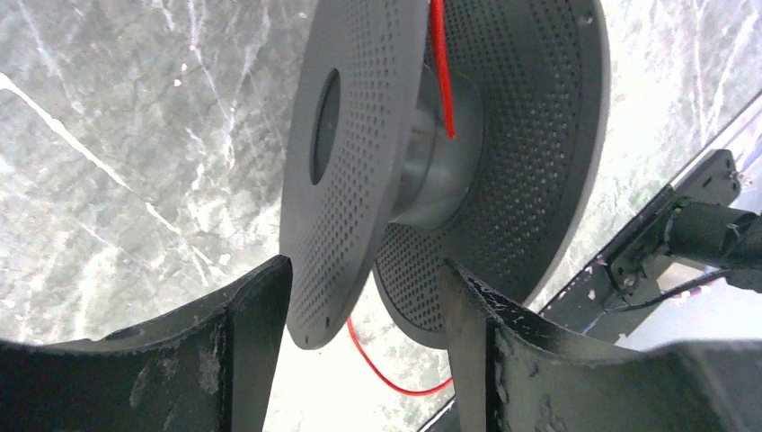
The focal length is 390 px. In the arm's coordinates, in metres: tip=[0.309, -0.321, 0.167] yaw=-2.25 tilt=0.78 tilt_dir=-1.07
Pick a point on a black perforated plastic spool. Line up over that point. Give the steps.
Black perforated plastic spool: pixel (527, 45)
Where the gripper would land: (300, 205)
Offset right in the picture ≈ 0.067 m
Offset up in the picture ≈ 0.085 m
Picture right, in the arm's axes = (cos(yaw), sin(yaw)) = (cos(-2.25), sin(-2.25)) = (-0.628, -0.778)
Picture up, in the arm's axes = (-sin(yaw), cos(yaw)) = (0.778, -0.628)
Move = offset right × picture right + offset up × picture up = 0.067 × (-0.628, -0.778) + 0.085 × (0.778, -0.628) = (0.024, -0.106) m
Target = tip + move = (0.309, -0.321) + (0.024, -0.106) = (0.333, -0.427) m
Length of the move = √(0.024² + (-0.106)²) = 0.109 m
Lined up to begin with (within 0.02 m)? 0.109 ≥ 0.02, so no
